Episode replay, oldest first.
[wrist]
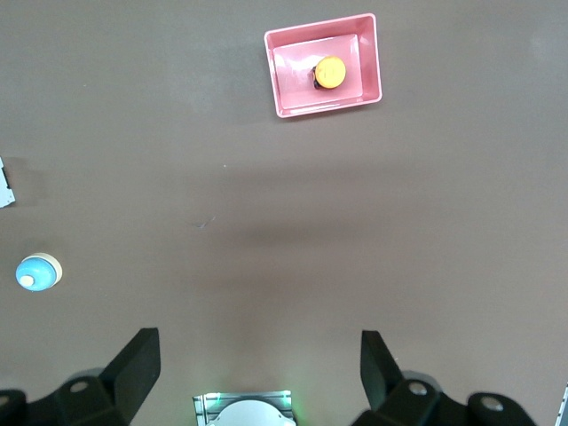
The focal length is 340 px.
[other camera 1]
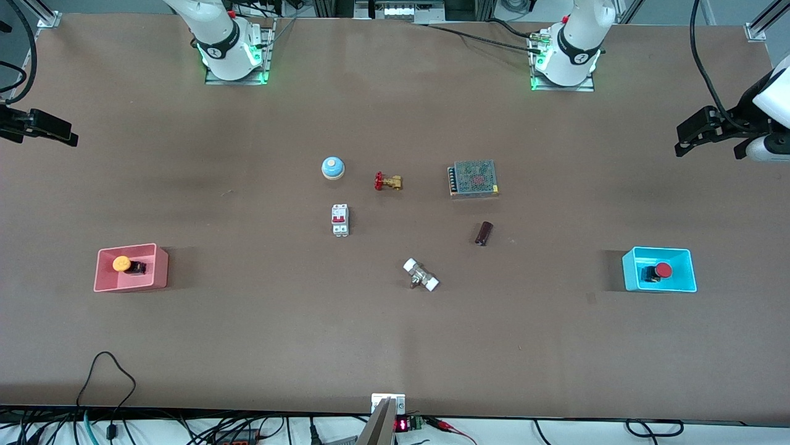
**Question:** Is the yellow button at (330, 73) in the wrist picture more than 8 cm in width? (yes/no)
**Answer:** no

